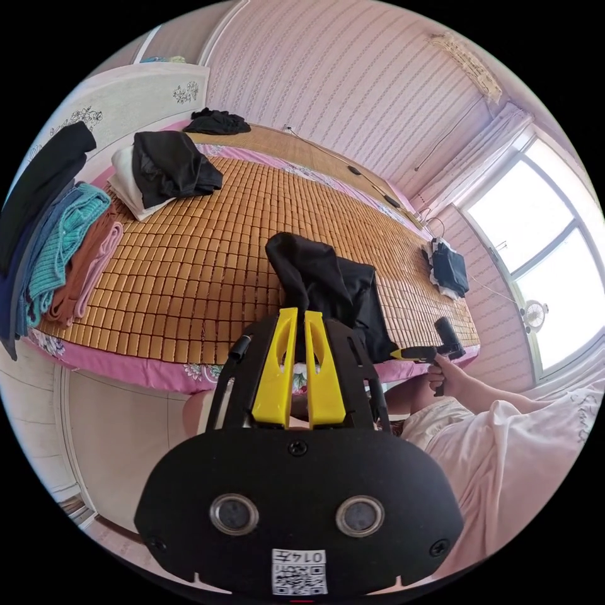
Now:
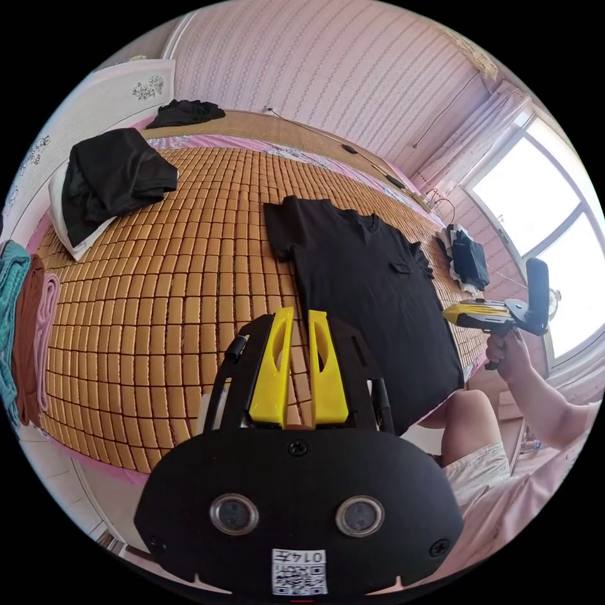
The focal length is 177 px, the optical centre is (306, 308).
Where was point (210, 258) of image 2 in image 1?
[244, 236]
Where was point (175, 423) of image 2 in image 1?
[207, 324]
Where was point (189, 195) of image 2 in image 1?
[229, 194]
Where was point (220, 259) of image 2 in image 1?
[250, 237]
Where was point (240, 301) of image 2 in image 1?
[262, 262]
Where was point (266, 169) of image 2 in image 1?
[283, 184]
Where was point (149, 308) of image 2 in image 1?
[202, 256]
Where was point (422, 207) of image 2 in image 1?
[414, 224]
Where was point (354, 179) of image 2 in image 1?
[352, 197]
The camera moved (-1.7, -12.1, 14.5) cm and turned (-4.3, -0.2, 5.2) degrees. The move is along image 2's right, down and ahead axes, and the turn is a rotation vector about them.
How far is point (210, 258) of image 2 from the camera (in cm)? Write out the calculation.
Match in image 1: (244, 236)
Lens distortion: too large to triangulate
Depth by eye ~ 26.4 cm
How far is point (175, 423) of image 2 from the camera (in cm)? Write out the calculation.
Match in image 1: (207, 324)
Lens distortion: too large to triangulate
Depth by eye ~ 15.8 cm
